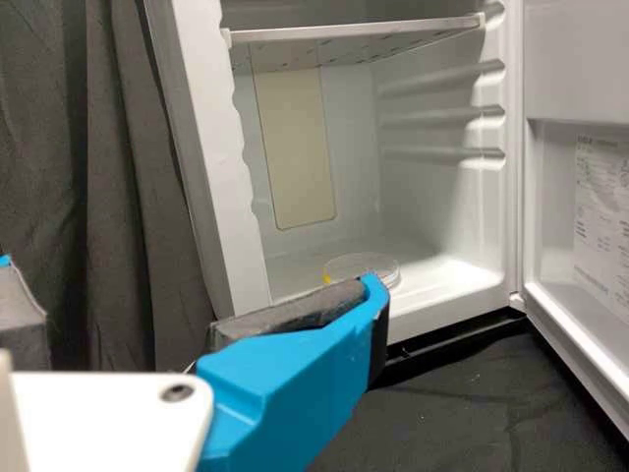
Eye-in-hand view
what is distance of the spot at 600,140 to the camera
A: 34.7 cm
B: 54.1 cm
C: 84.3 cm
A
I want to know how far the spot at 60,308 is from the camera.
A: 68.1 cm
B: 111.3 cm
A
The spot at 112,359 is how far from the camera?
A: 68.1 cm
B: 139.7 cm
A
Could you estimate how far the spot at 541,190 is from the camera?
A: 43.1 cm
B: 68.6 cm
A
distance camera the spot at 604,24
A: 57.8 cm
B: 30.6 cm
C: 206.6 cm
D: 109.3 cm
B
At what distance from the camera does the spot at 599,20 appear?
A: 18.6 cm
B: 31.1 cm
B
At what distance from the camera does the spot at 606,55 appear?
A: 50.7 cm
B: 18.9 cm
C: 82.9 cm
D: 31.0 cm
D
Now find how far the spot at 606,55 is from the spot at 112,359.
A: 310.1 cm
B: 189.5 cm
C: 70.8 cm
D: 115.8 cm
C
